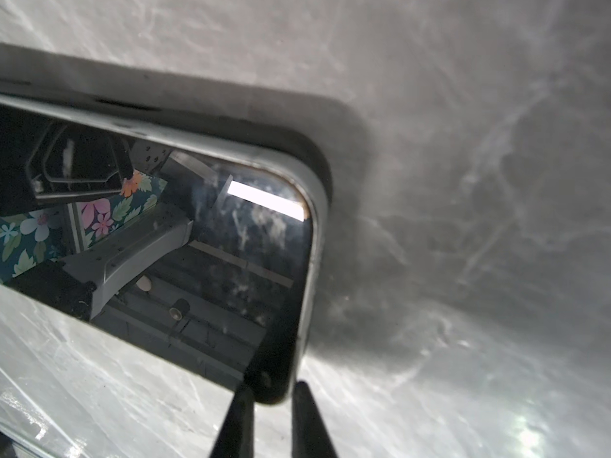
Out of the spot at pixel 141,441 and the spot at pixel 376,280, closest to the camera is the spot at pixel 376,280.
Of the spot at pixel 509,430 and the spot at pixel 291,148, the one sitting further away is the spot at pixel 509,430.
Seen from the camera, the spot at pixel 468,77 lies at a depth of 2.5 in.
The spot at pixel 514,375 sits 3.6 in from the camera.
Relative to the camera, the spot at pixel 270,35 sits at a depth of 2.6 in.
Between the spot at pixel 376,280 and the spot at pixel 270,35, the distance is 2.4 in.
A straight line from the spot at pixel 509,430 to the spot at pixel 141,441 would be 6.8 in long.
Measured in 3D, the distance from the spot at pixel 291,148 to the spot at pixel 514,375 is 3.1 in.
